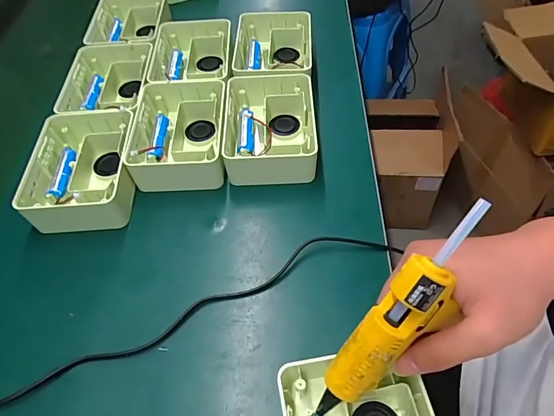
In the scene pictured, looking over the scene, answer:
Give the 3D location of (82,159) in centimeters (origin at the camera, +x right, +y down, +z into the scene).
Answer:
(-22.7, -5.6, 47.5)

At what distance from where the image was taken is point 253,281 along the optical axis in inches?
15.81

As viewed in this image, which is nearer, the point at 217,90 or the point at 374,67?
the point at 217,90

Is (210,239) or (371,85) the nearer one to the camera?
(210,239)

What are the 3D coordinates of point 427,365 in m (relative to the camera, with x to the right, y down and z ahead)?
(0.104, 0.109, 0.280)

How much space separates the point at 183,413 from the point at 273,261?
0.158m

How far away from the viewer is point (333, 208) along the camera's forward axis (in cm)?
44.8

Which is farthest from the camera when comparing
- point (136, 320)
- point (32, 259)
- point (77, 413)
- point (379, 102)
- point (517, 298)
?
point (379, 102)

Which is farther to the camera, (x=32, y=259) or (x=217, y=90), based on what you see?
(x=217, y=90)

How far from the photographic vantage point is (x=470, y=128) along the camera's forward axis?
104.7 cm

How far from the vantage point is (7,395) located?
341 mm

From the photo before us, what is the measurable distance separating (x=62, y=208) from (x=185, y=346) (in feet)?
0.618

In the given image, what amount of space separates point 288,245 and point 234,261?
0.058m

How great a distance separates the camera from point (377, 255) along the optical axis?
41.2cm

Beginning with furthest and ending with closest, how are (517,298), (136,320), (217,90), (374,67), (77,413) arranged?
(374,67) → (217,90) → (136,320) → (77,413) → (517,298)

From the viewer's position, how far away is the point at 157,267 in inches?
16.37

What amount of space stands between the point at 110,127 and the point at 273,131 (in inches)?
7.92

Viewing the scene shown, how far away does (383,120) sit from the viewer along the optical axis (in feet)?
3.727

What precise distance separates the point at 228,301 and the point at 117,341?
0.346 feet

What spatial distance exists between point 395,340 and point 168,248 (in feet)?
0.846

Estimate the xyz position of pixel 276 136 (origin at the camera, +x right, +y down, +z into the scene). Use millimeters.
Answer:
(0, -90, 509)

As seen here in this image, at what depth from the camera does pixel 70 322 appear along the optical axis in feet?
1.247

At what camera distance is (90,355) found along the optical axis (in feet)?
1.186
